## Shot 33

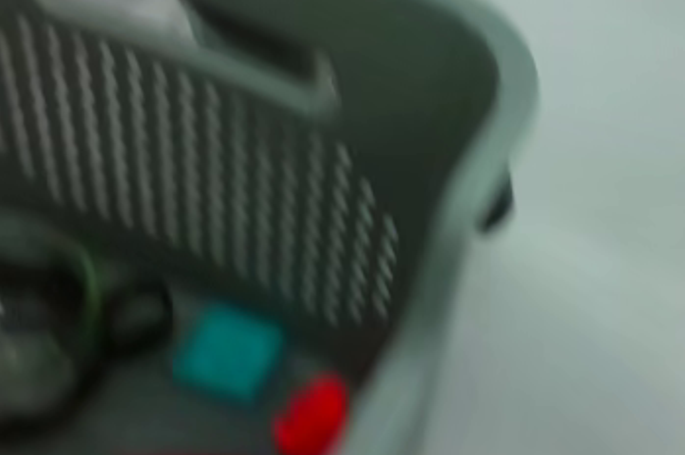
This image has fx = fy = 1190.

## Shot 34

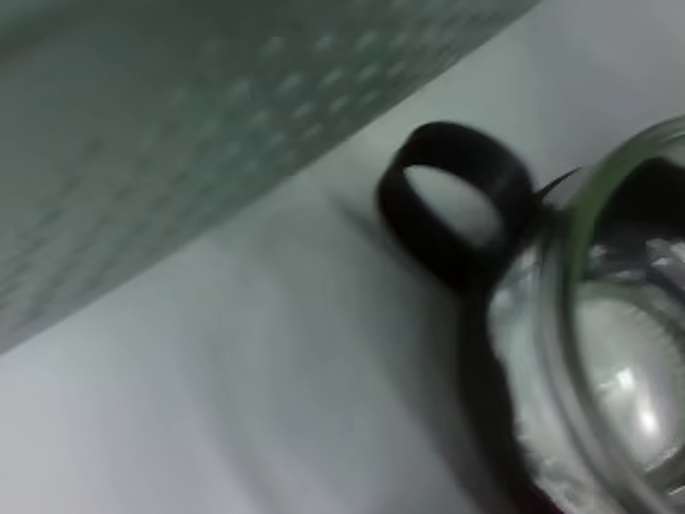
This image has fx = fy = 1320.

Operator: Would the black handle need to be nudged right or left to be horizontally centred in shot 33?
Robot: Right
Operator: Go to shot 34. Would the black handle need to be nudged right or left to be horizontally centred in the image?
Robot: Left
